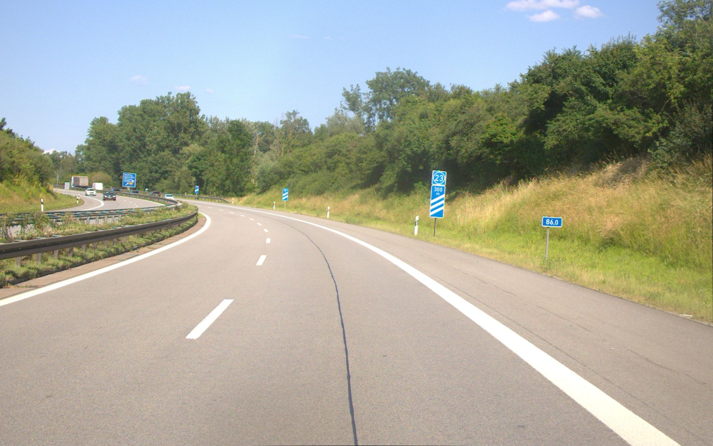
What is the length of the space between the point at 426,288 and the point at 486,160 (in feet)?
178

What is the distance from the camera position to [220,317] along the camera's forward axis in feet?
56.8

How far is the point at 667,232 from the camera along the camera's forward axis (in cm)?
3462

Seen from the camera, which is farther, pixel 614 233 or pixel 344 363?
pixel 614 233

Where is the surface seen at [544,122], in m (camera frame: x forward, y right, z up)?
(66.72, 10.01, 5.00)

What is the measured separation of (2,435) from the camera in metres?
8.52

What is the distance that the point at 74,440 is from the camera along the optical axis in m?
8.28

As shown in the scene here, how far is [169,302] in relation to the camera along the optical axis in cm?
1980

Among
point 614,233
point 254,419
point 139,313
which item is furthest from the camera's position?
point 614,233

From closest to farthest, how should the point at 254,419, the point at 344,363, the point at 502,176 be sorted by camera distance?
the point at 254,419 < the point at 344,363 < the point at 502,176

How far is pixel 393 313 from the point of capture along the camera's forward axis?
1782cm

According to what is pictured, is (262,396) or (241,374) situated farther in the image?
(241,374)

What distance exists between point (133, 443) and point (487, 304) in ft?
37.7

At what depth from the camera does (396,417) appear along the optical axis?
9180mm

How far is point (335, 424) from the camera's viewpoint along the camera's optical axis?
8.91 meters

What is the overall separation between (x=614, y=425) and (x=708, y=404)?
125cm

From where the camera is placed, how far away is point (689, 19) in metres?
43.8

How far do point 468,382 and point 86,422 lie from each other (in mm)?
3458

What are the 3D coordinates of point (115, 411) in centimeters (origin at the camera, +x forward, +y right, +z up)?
(949, -178, -143)

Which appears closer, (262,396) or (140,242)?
(262,396)

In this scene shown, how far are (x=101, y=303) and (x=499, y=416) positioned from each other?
11702 mm

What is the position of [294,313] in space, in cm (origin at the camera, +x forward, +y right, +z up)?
(1803, -84, -133)

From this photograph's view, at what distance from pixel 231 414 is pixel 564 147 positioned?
6154cm
